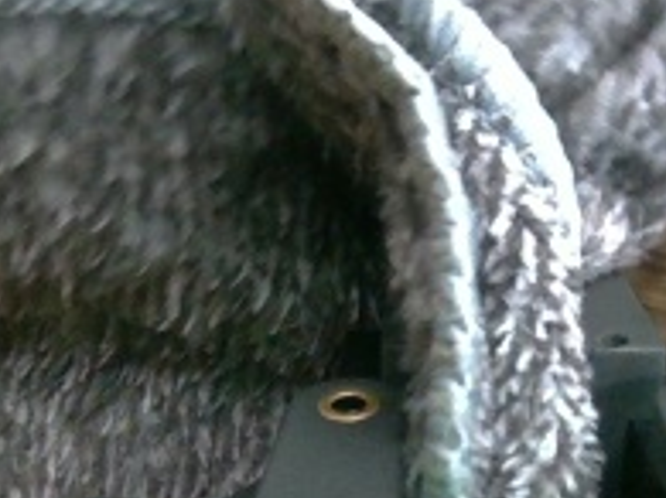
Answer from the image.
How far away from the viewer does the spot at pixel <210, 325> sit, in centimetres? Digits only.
10.5

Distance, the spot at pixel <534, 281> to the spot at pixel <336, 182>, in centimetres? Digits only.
3.5

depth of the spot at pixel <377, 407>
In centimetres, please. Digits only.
7.7

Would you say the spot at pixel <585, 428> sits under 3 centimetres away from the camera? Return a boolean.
false

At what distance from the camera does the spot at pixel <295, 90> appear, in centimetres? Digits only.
9.6

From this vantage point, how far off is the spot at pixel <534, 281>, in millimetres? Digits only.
75

